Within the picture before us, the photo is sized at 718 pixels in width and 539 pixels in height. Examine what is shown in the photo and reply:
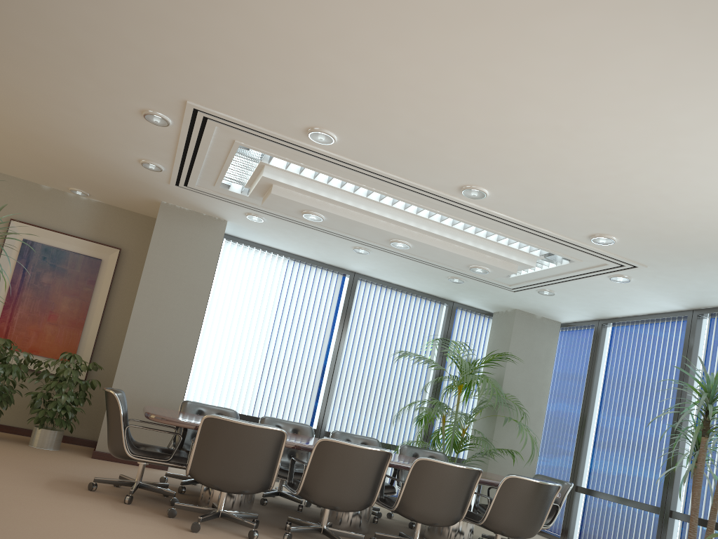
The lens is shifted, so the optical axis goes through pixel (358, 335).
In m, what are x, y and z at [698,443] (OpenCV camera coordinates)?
(3.19, 1.01, 5.81)

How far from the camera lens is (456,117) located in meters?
3.95

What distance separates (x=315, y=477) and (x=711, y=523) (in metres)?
3.67

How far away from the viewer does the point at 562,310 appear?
8.42m

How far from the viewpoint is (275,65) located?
3799 mm

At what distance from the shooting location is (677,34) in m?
2.81

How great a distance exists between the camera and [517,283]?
7537mm

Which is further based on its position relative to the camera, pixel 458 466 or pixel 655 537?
pixel 655 537

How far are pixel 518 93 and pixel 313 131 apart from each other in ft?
5.27

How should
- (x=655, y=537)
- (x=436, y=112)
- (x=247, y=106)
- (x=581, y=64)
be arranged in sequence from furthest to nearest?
(x=655, y=537) > (x=247, y=106) > (x=436, y=112) > (x=581, y=64)

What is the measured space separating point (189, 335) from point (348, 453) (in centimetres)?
333

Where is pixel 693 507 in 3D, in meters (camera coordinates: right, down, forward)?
(3.00, 1.55, 5.56)

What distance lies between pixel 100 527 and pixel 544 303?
6.14 metres

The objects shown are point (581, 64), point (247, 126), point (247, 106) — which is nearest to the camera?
point (581, 64)

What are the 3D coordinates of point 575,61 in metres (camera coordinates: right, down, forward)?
(1.10, -1.40, 3.15)

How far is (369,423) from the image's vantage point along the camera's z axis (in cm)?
883

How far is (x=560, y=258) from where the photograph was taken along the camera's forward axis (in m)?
6.45

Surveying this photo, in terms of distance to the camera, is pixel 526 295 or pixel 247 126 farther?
pixel 526 295

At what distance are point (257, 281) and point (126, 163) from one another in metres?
2.59

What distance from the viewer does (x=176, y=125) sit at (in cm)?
501

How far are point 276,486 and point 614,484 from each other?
424 cm

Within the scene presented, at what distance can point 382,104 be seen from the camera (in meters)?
4.00

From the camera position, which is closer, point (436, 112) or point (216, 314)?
point (436, 112)
